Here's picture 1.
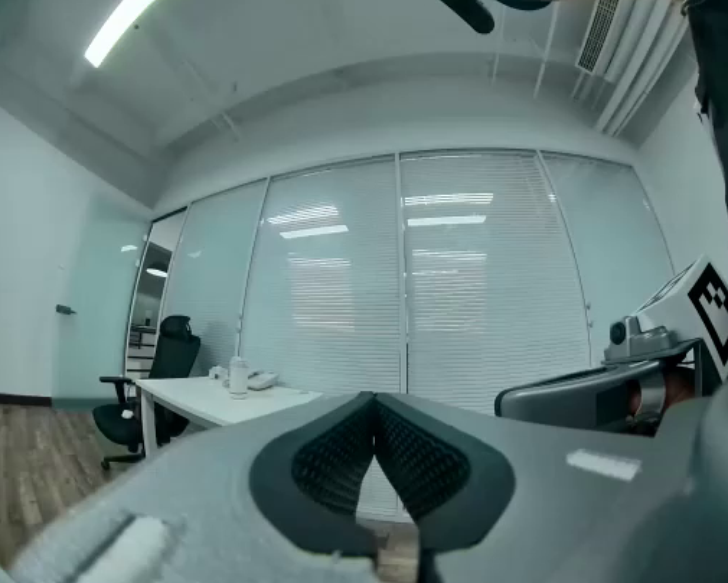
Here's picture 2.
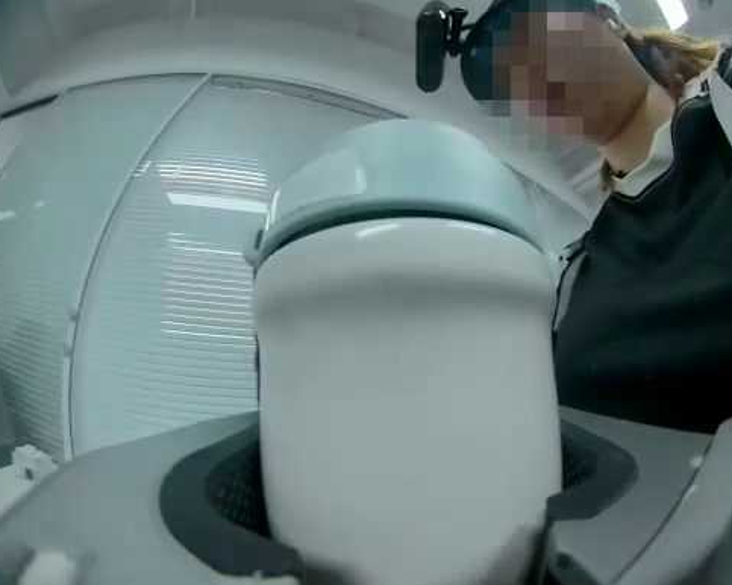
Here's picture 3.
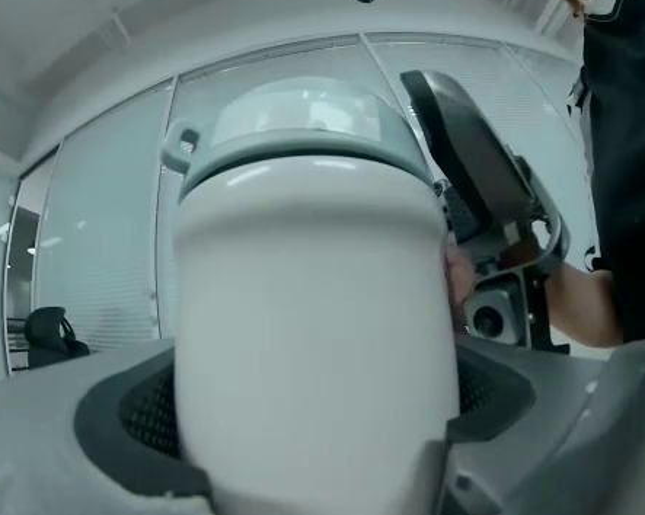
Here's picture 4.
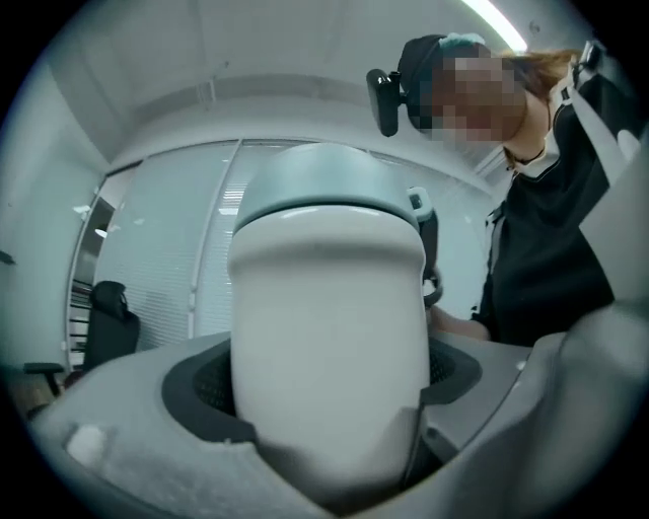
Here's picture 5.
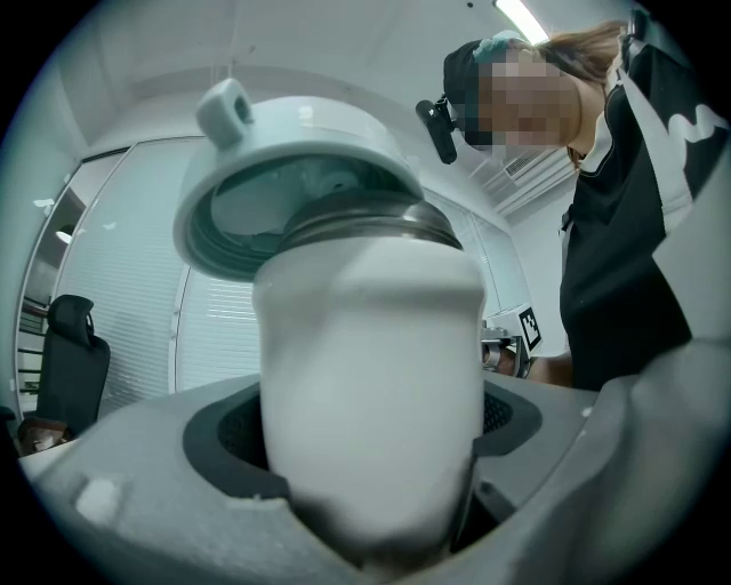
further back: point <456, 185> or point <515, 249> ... point <515, 249>
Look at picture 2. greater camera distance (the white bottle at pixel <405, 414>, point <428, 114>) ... point <428, 114>
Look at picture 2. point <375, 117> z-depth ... 1.0 m
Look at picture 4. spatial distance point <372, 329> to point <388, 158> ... 1.6 m
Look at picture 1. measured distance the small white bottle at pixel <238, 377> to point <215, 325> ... 0.8 m
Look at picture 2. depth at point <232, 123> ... 0.8 m
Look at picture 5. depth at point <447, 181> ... 1.7 m
